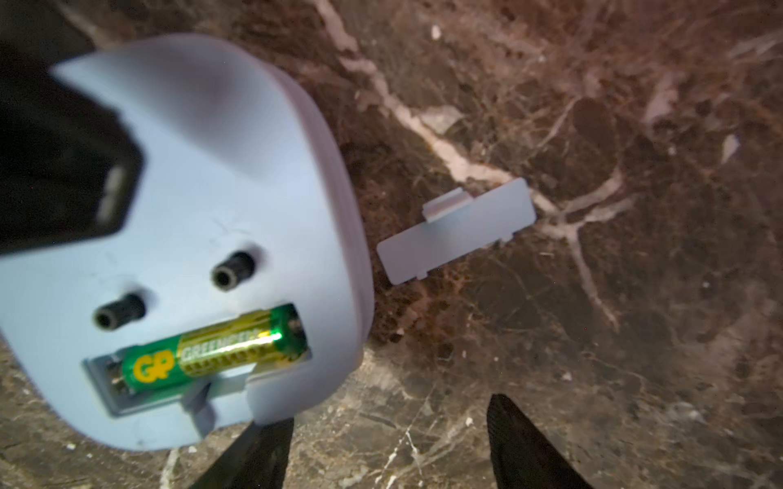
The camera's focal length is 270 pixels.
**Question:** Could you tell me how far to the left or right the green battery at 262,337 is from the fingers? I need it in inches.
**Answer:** left: 1.2

